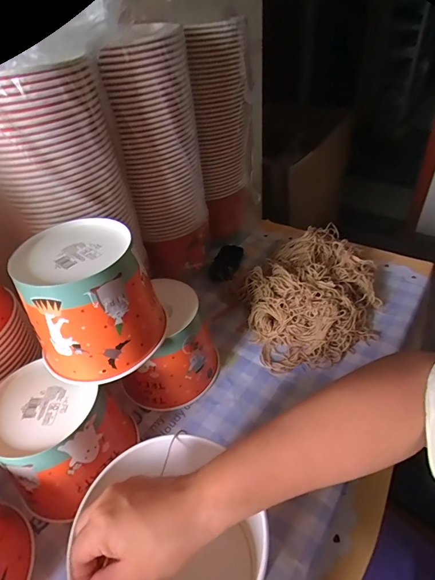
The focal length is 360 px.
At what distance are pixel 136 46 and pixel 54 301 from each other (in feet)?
1.108

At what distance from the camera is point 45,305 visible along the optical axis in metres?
0.357

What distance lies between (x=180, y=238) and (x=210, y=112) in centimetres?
24.2

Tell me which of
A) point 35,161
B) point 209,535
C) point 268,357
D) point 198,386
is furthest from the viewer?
point 268,357

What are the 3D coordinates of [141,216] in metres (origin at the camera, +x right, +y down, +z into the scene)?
(-0.129, -0.125, 0.604)

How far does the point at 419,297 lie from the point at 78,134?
651mm

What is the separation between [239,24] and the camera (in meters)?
0.577

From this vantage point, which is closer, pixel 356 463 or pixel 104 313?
pixel 356 463

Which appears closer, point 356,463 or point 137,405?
point 356,463

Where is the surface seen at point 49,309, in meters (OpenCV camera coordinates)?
(-0.169, 0.019, 0.358)

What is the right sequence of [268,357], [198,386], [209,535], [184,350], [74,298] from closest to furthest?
[209,535] → [74,298] → [184,350] → [198,386] → [268,357]

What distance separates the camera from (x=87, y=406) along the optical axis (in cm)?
40.2

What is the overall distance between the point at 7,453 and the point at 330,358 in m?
0.457

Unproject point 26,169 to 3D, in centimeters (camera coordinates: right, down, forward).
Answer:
(-21.9, -13.8, 40.7)

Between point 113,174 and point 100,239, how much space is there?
11.9 centimetres

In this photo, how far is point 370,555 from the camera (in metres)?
0.456

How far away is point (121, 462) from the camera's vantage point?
34.6 centimetres

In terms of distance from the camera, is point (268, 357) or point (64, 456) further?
point (268, 357)

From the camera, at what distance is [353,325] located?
0.596 meters

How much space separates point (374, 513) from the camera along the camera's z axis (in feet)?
1.530

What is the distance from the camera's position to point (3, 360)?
0.463m

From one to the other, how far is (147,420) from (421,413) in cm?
37.9

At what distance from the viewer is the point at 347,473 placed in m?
0.271
